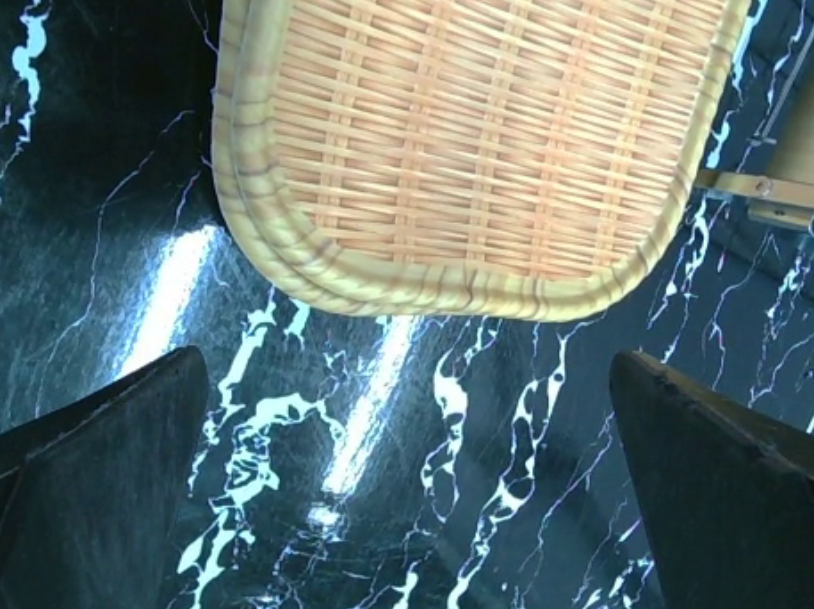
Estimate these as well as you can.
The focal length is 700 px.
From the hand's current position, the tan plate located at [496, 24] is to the right.
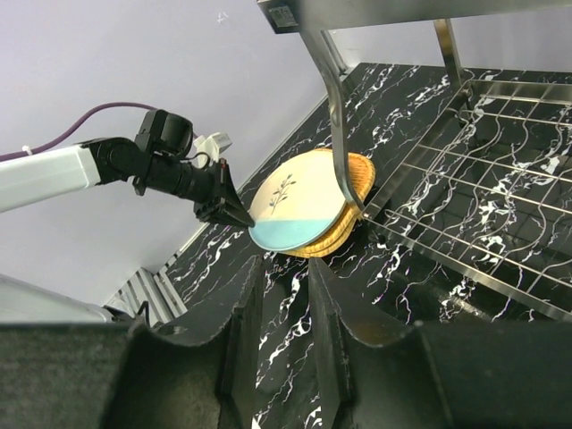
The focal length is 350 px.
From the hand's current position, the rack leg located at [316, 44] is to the right.
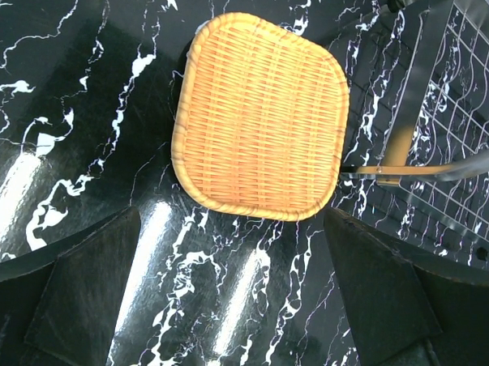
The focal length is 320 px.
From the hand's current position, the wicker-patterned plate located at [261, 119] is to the right.
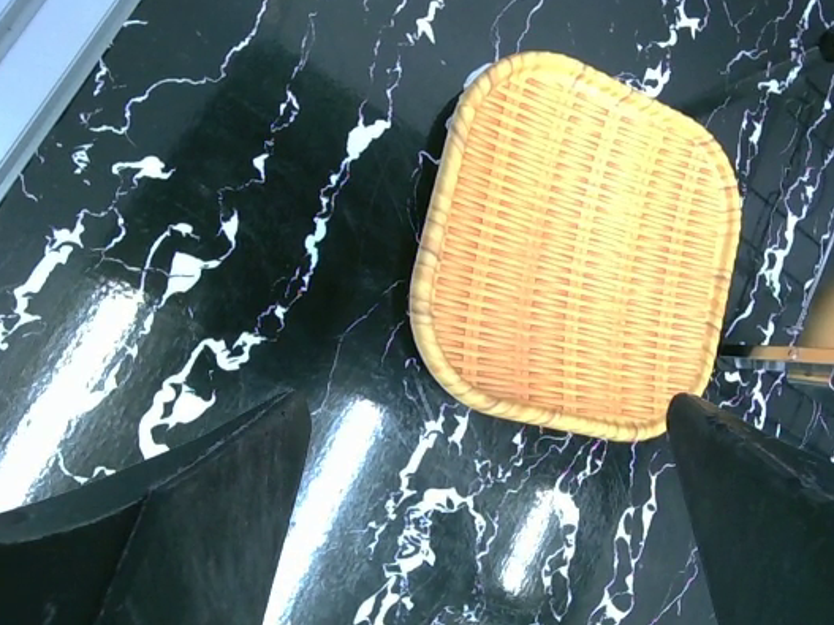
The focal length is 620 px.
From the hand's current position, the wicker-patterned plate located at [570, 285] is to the right.
